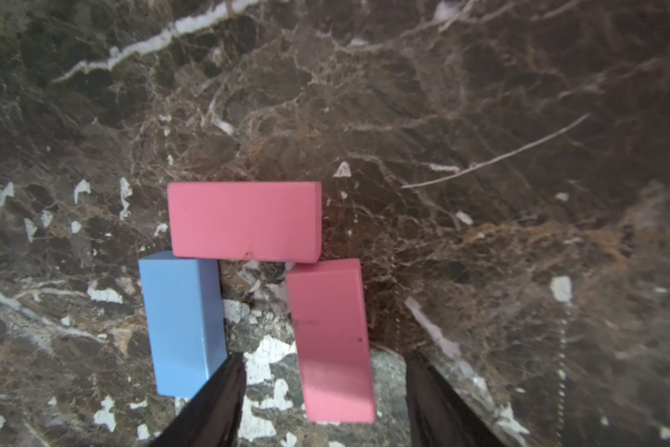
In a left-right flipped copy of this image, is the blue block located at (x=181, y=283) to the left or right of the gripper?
right
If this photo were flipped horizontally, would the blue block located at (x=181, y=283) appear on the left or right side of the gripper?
right
